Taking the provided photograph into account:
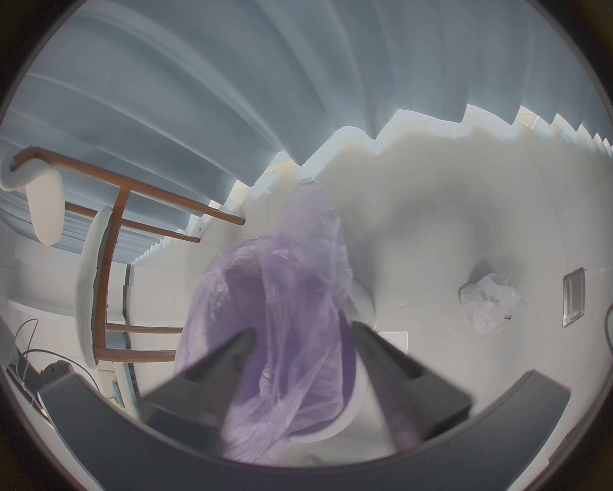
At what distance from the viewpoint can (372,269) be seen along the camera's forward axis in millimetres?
334

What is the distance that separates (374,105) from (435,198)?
0.231 metres

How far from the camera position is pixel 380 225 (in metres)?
0.340

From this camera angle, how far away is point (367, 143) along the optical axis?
1.268ft

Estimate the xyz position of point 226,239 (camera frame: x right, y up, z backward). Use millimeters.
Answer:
(-303, 23, -595)

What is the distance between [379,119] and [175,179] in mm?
598

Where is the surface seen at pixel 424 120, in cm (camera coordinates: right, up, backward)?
(31.1, 33.0, -31.2)

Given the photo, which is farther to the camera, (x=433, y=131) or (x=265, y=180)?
(x=265, y=180)

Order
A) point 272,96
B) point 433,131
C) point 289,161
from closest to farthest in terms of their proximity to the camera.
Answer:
point 272,96 → point 433,131 → point 289,161

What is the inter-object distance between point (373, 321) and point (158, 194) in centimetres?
57.7

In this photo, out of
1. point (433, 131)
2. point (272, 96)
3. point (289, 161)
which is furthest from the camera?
point (289, 161)

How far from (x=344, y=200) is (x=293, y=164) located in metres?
0.231

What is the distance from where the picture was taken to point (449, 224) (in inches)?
10.48

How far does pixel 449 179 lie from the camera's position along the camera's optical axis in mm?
273

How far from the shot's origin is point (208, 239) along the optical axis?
0.676 meters

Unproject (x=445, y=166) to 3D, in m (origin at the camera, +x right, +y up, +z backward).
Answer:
(0.312, 0.177, -0.279)

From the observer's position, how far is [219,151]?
0.375 m

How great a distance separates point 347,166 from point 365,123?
0.116 metres

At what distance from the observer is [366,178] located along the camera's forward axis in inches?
14.65

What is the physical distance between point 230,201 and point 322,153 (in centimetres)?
41.8

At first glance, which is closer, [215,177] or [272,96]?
[272,96]

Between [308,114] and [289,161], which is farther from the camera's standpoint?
[289,161]

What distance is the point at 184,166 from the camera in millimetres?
417
